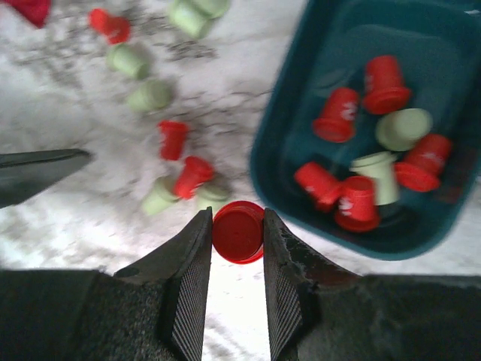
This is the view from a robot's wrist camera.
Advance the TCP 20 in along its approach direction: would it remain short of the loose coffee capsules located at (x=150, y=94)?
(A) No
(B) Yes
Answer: (A)
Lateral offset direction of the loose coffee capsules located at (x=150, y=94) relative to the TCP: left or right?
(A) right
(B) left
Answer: (B)
